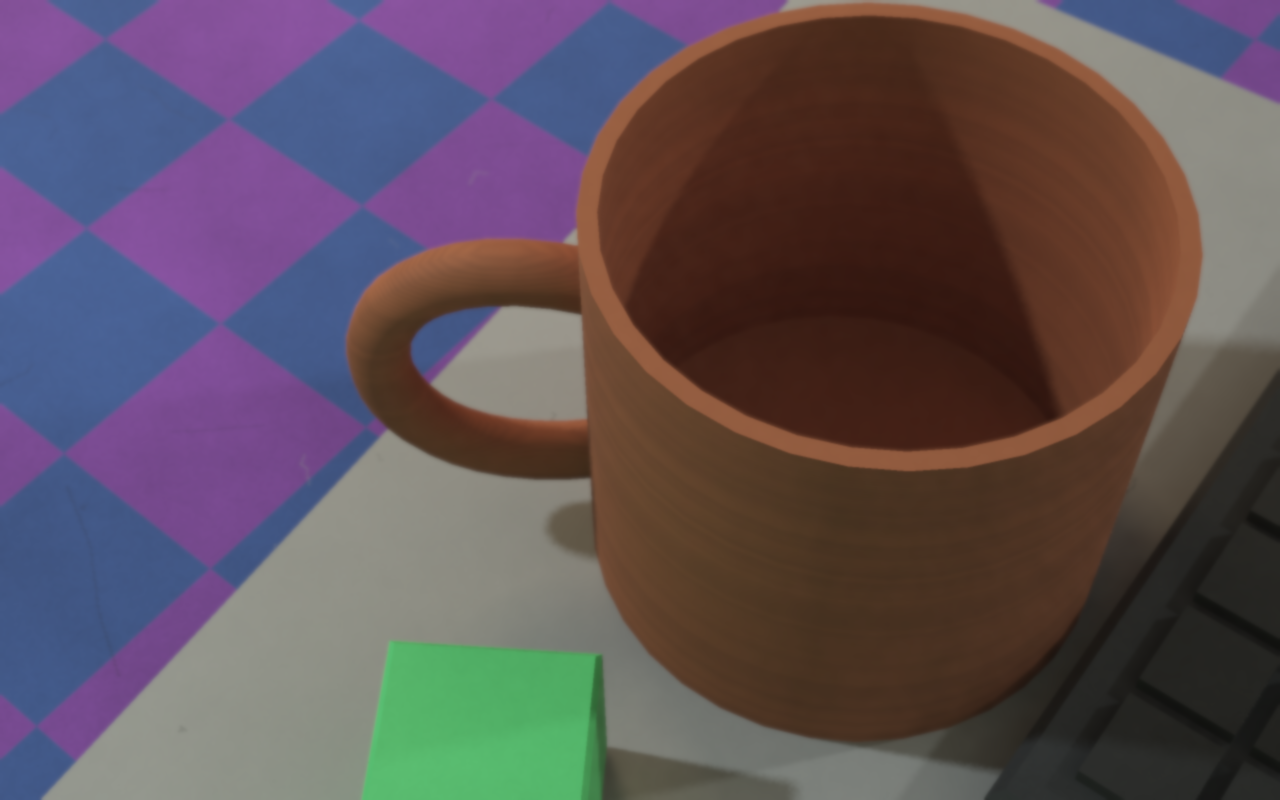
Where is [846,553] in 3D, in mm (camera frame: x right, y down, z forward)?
(28, 21, 251)

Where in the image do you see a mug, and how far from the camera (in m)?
(850, 312), 0.341 m

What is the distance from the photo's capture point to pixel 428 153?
0.374m

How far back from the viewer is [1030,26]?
394mm

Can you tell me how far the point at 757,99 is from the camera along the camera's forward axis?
0.962 ft

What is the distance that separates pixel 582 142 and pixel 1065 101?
122mm

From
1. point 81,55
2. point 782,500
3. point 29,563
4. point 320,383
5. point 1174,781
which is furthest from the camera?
point 81,55

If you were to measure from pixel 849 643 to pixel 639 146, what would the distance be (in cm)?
8.0

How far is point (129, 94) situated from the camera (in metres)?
0.385

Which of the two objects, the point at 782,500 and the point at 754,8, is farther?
the point at 754,8

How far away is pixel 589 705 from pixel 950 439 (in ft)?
0.308

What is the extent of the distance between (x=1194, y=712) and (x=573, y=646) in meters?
0.099

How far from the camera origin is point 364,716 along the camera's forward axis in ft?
0.983

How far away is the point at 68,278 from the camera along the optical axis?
35.5cm

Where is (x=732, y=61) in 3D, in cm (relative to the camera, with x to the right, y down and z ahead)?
(1.4, -5.2, 28.4)

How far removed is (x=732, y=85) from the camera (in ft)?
0.945

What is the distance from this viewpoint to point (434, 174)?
0.371 metres

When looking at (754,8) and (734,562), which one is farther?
(754,8)
